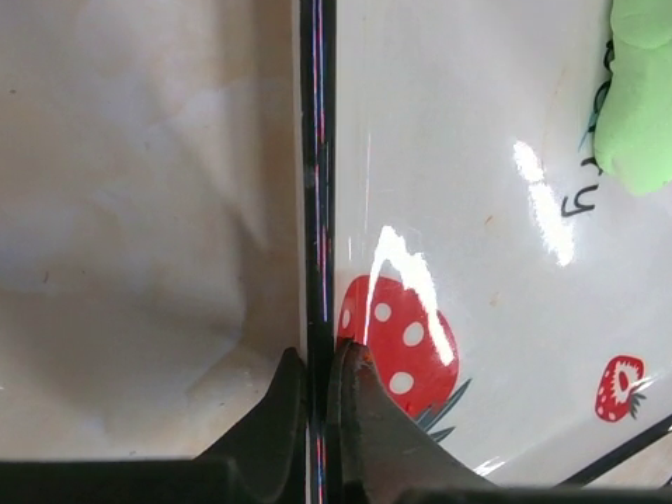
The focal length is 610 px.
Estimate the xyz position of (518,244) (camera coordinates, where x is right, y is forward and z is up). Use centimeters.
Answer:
(5.4, 18.1, 0.2)

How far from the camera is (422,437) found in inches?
3.65

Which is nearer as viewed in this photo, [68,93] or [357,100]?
[68,93]

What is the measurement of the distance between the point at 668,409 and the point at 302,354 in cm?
24.1

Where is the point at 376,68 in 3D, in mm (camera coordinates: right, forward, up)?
(9, 130, 39)

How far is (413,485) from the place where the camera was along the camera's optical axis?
7.3 centimetres

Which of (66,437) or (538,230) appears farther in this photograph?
(538,230)

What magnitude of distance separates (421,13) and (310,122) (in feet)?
0.109

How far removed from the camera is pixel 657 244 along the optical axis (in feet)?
0.746

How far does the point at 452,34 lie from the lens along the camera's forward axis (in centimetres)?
13.7

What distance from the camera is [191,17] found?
0.107m

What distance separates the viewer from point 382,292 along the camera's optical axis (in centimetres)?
15.8

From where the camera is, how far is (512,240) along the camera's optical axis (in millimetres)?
179

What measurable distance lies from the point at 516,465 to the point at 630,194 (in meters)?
0.115

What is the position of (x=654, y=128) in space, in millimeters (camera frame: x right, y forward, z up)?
(93, 179, 36)

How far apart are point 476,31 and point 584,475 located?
0.228 metres

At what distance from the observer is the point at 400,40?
130 mm

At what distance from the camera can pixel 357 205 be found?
0.469ft

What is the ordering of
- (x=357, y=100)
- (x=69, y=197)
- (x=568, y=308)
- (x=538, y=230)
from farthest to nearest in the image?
(x=568, y=308)
(x=538, y=230)
(x=357, y=100)
(x=69, y=197)

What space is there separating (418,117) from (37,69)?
3.15 inches

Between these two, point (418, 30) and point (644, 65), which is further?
point (644, 65)

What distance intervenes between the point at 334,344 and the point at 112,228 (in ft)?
0.207

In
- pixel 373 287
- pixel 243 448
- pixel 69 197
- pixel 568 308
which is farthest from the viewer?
pixel 568 308
